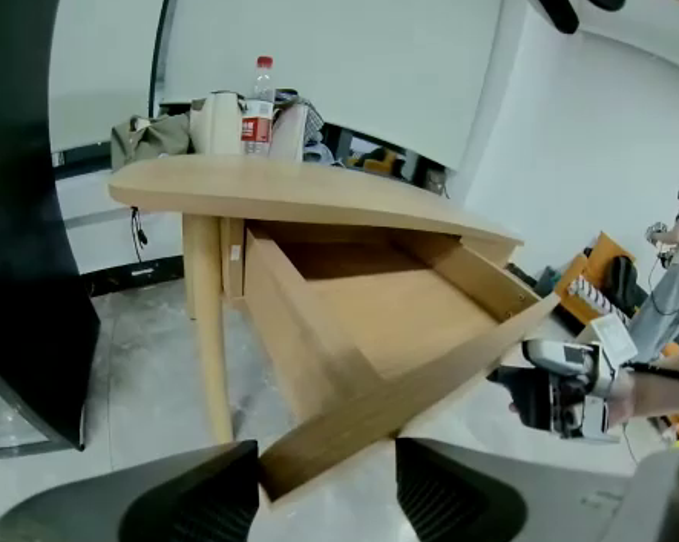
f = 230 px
Operator: Which sits in front relative to the camera, pixel (236, 114) or the table leg at (210, 326)?
Robot: the table leg at (210, 326)
Operator: how far is it the drawer at (393, 317) to pixel (236, 114)
Robot: ~0.764 m
Operator: Which object has the greater depth, pixel (406, 331) or pixel (227, 328)?
Robot: pixel (227, 328)
Operator: Is pixel (451, 519) farther from the camera than the drawer at (393, 317), or is it the other way around?
Robot: the drawer at (393, 317)
Operator: What's the camera's distance to pixel (256, 435)?
Robot: ~0.368 m
Operator: Report the depth value at pixel (455, 176).
Robot: ~1.563 m
